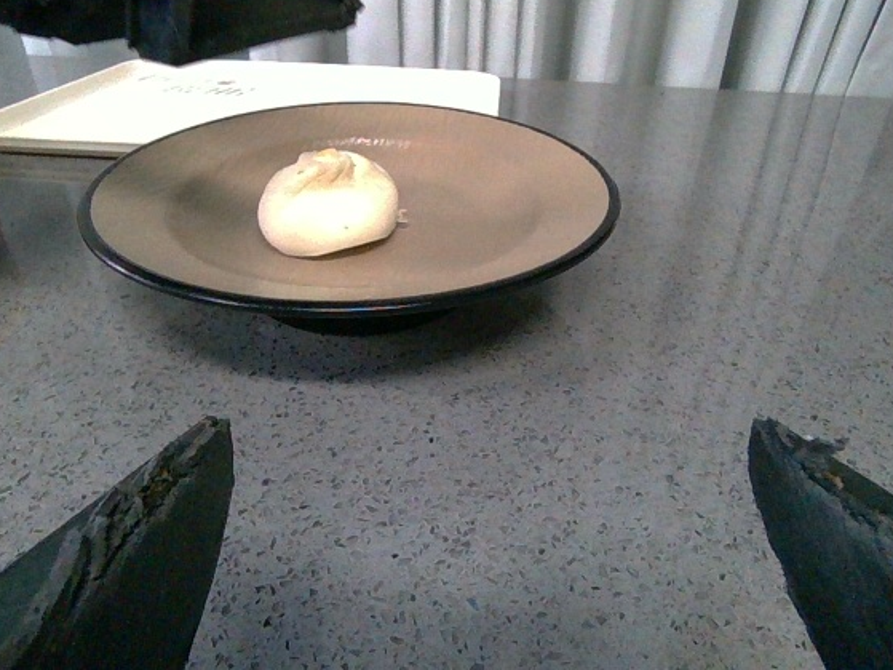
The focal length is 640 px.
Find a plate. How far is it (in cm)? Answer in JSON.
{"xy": [505, 202], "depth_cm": 30.0}
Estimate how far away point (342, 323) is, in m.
0.255
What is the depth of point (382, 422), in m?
0.211
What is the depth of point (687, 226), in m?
0.355
